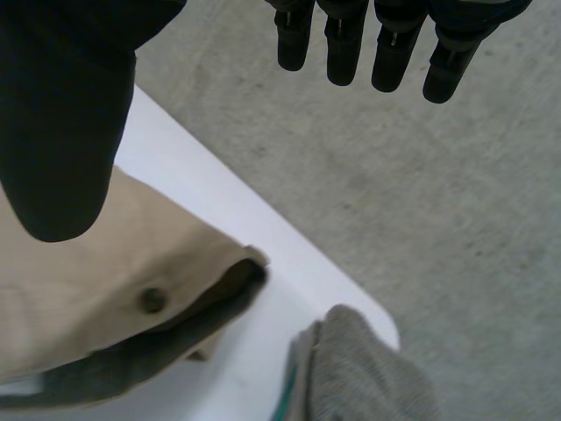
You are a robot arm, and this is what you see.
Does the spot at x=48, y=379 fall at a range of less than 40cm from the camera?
Yep
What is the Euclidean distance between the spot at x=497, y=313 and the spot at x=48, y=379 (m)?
Roughly 0.710m
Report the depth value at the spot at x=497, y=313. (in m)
Roughly 0.648m
